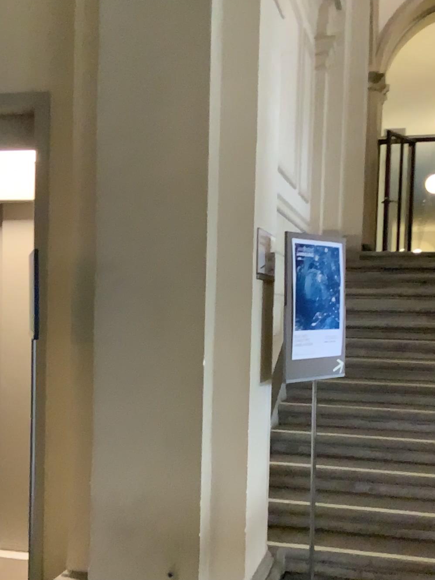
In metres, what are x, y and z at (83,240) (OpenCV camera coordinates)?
(-0.63, -0.23, 3.28)

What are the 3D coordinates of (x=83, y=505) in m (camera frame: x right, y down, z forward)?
(-0.65, 1.05, 3.34)

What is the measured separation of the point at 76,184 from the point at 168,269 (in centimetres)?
77

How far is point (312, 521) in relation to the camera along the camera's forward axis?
12.8 feet

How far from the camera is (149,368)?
3143 mm

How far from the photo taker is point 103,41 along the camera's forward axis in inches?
130

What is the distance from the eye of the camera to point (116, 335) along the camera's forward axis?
3.19 metres

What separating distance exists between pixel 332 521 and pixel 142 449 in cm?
139

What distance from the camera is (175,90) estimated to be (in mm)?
3137

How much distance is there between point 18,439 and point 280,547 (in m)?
1.78

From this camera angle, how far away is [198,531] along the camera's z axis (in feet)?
9.98

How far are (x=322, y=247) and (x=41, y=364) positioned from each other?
5.36ft

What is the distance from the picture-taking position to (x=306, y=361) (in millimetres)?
3452

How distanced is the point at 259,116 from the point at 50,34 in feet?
4.38

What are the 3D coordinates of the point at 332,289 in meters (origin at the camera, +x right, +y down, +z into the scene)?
(0.60, 0.00, 3.64)

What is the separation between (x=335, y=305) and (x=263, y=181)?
0.82 metres

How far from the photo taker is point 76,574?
10.9 ft

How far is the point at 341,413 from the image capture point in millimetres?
4815
